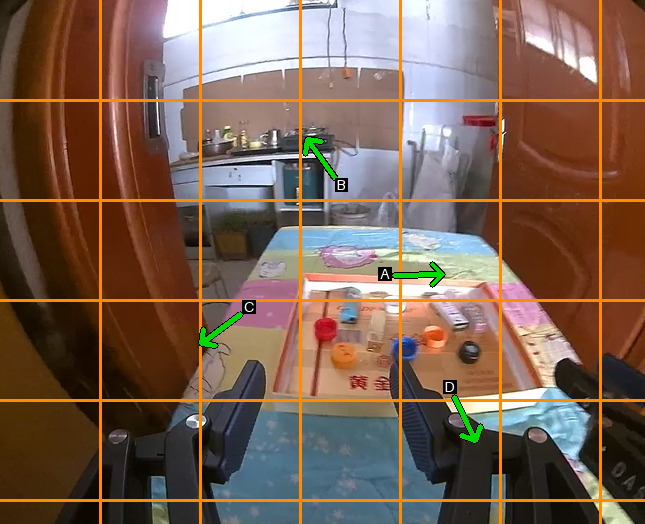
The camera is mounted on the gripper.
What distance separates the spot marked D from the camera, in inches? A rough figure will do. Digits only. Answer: 2
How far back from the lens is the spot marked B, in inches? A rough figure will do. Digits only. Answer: 61
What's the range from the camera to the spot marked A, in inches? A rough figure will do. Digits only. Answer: 20
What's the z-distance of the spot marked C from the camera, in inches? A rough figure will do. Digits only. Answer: 13
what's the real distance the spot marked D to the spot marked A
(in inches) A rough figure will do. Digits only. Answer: 19
